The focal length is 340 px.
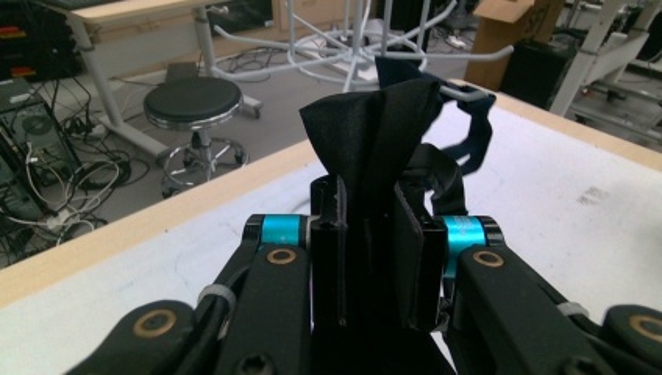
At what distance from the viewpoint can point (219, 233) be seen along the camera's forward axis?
37.9cm

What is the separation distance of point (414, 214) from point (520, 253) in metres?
0.349

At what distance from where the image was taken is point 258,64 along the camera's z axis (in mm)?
2474

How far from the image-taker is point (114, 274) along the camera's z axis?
33.3 centimetres

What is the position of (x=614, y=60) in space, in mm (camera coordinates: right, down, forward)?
(1622, -729, 1928)

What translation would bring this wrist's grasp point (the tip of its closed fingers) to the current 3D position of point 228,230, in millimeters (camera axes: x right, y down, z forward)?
(-125, 41, 269)

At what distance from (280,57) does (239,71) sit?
1.255 feet

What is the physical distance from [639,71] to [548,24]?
100.0 centimetres

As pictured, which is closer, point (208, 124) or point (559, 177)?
point (559, 177)

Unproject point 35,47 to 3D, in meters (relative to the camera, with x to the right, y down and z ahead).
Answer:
(-1.759, -0.830, 2.001)

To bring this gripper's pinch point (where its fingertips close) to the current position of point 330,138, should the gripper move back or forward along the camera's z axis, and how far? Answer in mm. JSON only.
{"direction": "back", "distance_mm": 19}

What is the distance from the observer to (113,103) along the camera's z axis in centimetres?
158.2

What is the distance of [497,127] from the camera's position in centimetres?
58.3

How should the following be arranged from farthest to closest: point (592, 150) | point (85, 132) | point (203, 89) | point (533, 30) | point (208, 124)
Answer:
point (533, 30)
point (85, 132)
point (203, 89)
point (208, 124)
point (592, 150)

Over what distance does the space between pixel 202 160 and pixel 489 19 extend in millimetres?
1826

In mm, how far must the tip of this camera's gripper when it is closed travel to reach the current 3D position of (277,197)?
323

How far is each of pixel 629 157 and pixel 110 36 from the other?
186.8 centimetres

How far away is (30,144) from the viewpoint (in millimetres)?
1251

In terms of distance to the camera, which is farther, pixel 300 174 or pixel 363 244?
pixel 300 174

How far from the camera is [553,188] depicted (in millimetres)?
461

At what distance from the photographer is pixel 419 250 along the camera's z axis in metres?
0.077

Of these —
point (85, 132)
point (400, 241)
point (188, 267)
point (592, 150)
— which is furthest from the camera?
point (85, 132)

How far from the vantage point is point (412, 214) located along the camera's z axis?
0.083 m

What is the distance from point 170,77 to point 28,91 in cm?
91.1

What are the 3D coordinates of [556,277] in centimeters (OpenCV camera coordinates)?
(23.3, 9.3, 34.8)

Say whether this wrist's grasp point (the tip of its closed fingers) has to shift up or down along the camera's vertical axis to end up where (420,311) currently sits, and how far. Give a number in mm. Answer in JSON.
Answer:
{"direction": "down", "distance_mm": 21}

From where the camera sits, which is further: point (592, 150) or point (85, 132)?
point (85, 132)
